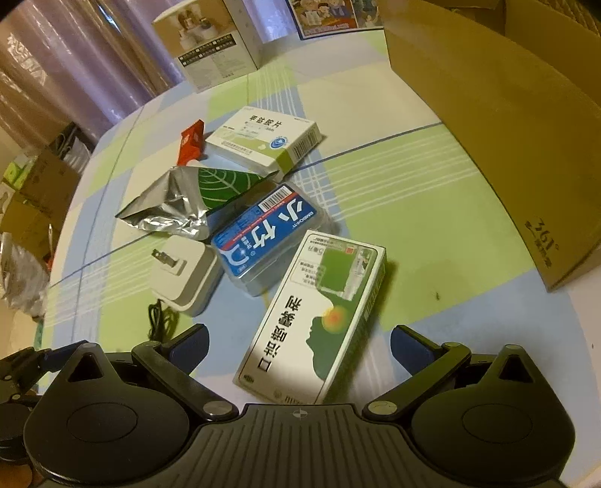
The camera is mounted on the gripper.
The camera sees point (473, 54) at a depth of 13 centimeters.
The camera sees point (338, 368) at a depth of 14 centimeters.
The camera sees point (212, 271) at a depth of 23 centimeters.
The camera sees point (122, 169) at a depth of 41 centimeters.
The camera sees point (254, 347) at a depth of 16 centimeters.
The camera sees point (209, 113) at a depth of 38 centimeters.
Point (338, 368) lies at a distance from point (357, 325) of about 3 centimeters.
